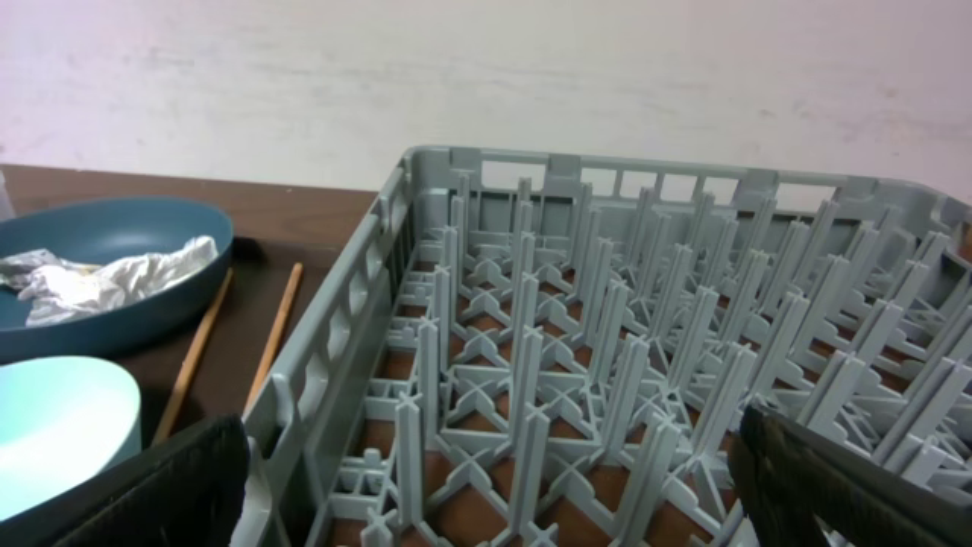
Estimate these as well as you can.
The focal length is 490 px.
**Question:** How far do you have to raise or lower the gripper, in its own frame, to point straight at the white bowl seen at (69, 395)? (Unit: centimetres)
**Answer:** It's 10.7 cm down in the gripper's frame.

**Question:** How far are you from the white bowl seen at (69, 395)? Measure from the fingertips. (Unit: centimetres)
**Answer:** 29.6 cm from the fingertips.

